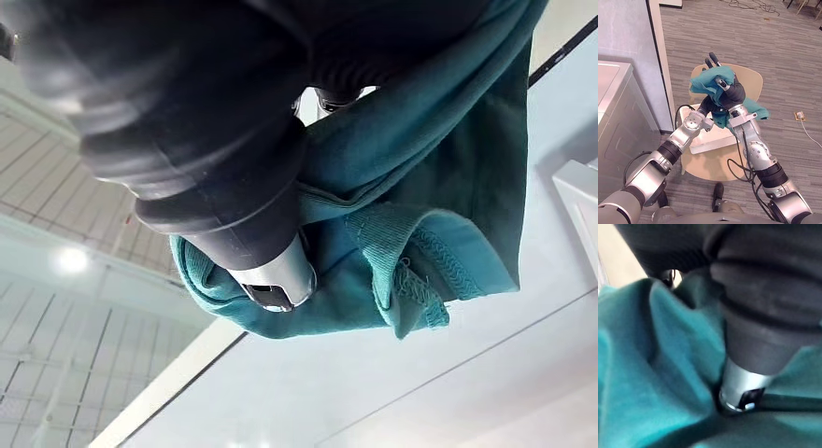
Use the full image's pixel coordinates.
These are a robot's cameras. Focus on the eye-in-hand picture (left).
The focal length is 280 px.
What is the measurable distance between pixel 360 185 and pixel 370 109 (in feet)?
0.069

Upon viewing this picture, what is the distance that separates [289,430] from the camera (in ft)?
2.545

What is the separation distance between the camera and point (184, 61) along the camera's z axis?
0.045 metres

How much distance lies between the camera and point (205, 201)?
0.186 feet

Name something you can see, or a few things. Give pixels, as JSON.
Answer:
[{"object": "garment", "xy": [420, 186]}]

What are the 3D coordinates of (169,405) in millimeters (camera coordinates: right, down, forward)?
(-264, 374, 614)

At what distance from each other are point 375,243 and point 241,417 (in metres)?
0.767

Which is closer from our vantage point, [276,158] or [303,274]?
[276,158]

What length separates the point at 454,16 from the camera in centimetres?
6.8

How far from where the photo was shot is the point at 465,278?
0.118 m

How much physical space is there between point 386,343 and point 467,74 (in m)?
0.574

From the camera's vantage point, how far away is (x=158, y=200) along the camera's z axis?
0.202 ft

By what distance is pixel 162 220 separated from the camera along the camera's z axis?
0.212ft

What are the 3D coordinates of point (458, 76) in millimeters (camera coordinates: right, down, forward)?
(45, -42, 76)

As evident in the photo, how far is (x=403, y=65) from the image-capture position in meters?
0.078

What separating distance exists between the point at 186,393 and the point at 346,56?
2.258ft

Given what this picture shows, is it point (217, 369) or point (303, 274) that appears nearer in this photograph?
point (303, 274)

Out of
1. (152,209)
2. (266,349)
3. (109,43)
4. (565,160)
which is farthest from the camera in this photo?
(266,349)
